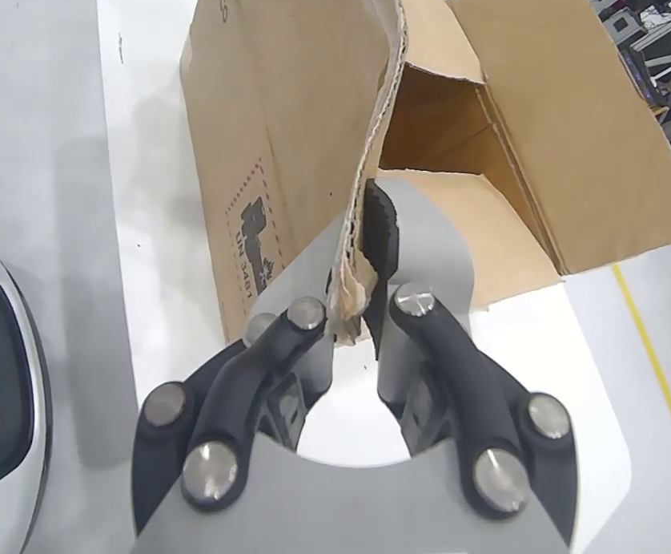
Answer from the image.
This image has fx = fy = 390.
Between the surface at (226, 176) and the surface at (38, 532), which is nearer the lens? the surface at (226, 176)
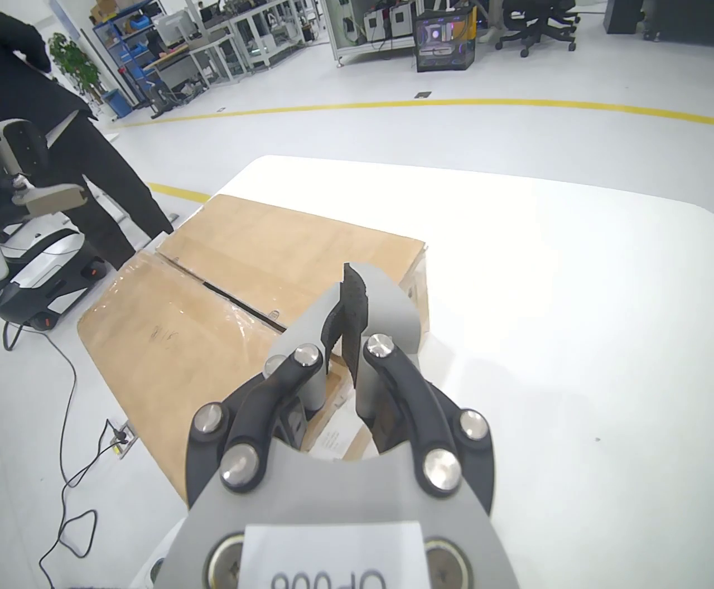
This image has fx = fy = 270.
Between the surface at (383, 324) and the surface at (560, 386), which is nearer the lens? the surface at (383, 324)
